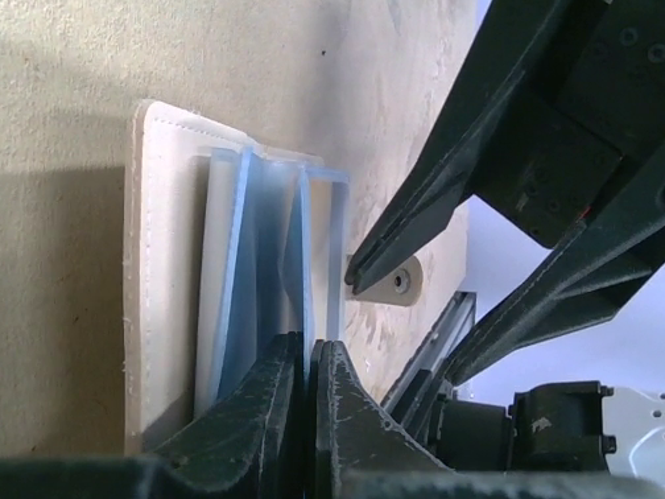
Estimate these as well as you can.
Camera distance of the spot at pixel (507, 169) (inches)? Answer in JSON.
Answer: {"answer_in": 8.5}
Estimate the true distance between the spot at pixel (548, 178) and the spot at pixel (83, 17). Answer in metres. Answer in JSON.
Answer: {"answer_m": 0.159}
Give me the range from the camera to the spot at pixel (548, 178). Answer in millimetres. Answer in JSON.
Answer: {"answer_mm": 207}
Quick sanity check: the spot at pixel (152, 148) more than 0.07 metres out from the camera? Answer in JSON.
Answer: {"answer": true}
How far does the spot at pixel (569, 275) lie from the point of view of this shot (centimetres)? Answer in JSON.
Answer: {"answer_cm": 16.3}
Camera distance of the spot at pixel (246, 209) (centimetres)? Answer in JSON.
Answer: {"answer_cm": 11.8}
